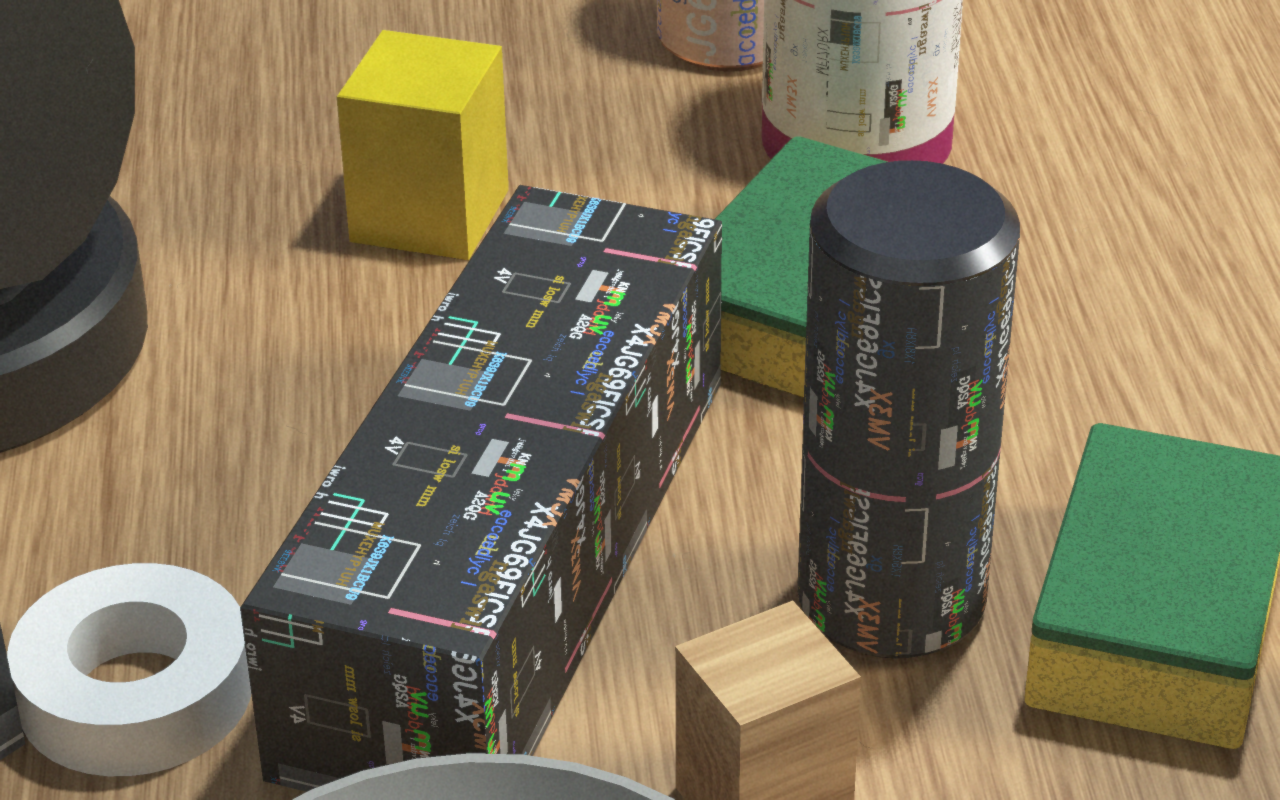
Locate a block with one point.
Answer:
[424,144]

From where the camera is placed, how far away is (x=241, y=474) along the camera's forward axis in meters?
0.827

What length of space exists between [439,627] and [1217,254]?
1.149ft

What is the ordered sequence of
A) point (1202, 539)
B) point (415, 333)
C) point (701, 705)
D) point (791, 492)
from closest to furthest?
point (701, 705), point (1202, 539), point (791, 492), point (415, 333)

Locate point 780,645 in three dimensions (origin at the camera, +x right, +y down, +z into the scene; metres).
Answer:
(0.035, 0.062, 0.692)

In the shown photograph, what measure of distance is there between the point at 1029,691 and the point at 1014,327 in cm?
17.5

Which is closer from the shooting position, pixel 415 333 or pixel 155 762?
pixel 155 762

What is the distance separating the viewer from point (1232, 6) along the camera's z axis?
3.414ft

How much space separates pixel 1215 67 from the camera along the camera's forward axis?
1006 mm

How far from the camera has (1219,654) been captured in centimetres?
71.5

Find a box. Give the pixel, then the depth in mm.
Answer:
[489,495], 720 mm

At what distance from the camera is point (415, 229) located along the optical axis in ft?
2.991

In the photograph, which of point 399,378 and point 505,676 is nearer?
point 505,676

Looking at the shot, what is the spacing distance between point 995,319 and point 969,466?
1.78 inches

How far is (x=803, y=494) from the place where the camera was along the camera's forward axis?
2.456ft

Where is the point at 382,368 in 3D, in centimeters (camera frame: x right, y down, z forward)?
(-8.1, -1.0, 86.8)

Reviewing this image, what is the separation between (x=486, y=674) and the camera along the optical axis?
0.678 m

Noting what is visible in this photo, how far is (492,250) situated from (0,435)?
159 mm

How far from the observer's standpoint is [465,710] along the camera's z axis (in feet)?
2.243
